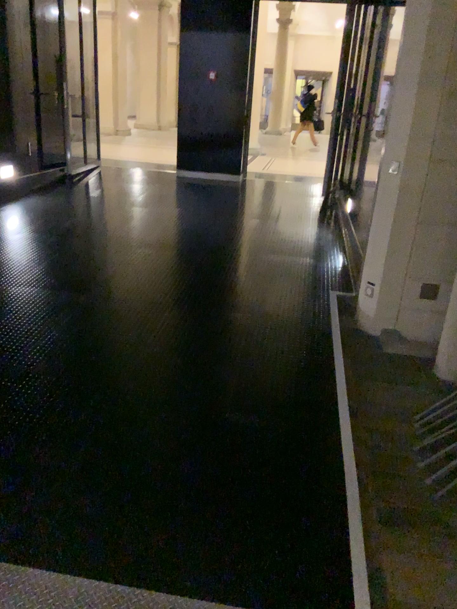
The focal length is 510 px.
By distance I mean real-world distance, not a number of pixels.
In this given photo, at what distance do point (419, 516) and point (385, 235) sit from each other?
1.97m

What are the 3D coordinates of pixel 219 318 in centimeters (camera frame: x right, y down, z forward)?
(-6, 14, 350)

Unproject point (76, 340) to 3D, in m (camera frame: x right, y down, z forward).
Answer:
(-0.93, 0.26, 3.12)

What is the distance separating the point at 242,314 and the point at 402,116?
169 centimetres

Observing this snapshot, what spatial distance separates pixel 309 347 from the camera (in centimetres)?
323

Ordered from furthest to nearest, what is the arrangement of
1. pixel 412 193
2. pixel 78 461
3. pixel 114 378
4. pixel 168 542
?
pixel 412 193 > pixel 114 378 > pixel 78 461 > pixel 168 542

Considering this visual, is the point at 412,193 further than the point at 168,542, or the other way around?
the point at 412,193

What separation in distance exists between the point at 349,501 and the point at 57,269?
10.0ft

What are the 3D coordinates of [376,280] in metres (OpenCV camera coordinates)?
(1.06, -0.12, 3.60)

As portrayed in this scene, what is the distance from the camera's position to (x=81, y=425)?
7.83 ft

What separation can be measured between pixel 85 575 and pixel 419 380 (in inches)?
87.9

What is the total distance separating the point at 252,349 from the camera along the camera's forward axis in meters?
3.14

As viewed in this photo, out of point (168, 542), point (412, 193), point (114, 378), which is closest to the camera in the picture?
point (168, 542)

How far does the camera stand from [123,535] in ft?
6.01

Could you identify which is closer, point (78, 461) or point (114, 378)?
point (78, 461)

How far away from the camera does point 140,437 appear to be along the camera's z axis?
7.66 ft

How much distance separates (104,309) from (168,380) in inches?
38.8

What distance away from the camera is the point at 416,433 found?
2.58 m

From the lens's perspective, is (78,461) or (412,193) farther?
(412,193)

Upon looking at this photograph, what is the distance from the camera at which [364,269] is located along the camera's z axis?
3.72 m

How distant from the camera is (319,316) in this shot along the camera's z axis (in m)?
3.69

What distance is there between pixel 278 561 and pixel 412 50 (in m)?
3.03

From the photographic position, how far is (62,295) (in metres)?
3.72
